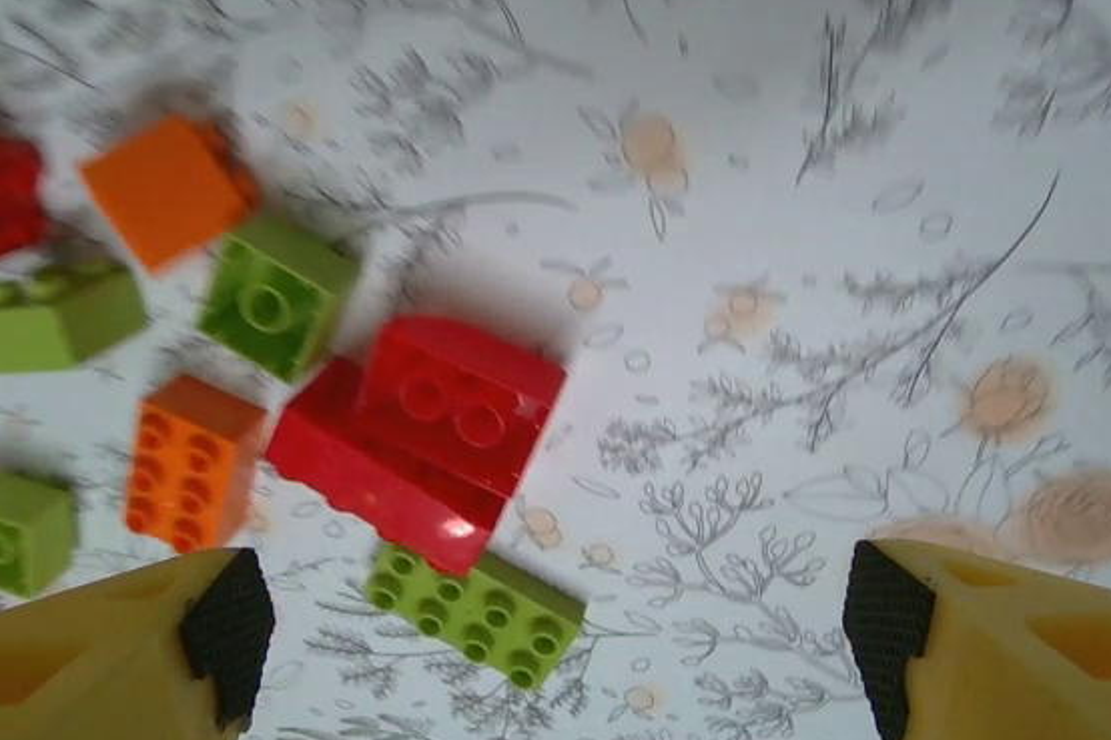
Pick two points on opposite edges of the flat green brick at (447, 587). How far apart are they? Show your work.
True span: about 6.4 cm
Edges: (377, 548), (565, 653)
Span in pixels = sqrt((565 - 377)^2 + (653 - 548)^2) = 215 px
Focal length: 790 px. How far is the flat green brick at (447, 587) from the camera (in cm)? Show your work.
Depth = focal length * true span / span in pixels = 790 * 6.4 / 215 = 23.5 cm
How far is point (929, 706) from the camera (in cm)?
7.6
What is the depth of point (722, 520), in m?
0.218
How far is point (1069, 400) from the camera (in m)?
0.187
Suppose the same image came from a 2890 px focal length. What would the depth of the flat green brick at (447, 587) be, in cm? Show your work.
Depth = focal length * true span / span in pixels = 2890 * 6.4 / 215 = 86.0 cm
